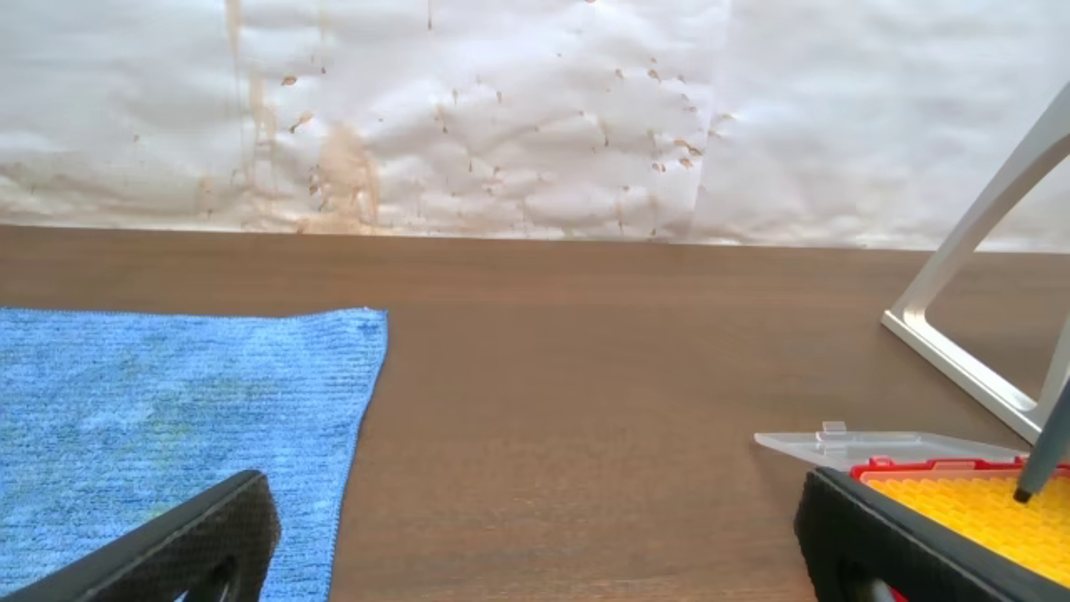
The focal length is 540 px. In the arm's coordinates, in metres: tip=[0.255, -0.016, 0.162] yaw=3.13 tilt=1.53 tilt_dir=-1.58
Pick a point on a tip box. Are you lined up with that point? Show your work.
Tip box: pixel (960, 504)
Spot straight below the gripper: below the image
Gap right in the image: about 0.226 m
Gap up in the image: about 0.140 m
Image right, in the arm's axes = (cos(yaw), sin(yaw)) = (cos(3.13), sin(3.13)) = (-1.000, 0.012)
Image up, in the arm's axes = (-sin(yaw), cos(yaw)) = (-0.012, -1.000)
Move = gap right * image right + gap up * image up = 0.226 * (-1.000, 0.012) + 0.140 * (-0.012, -1.000) = (-0.228, -0.137) m
Goal = tip + move = (0.255, -0.016) + (-0.228, -0.137) = (0.027, -0.153) m
Length of the move = sqrt((-0.228)^2 + (-0.137)^2) = 0.266 m
Lined up (within 0.02 m)? 0.266 >= 0.02, so no
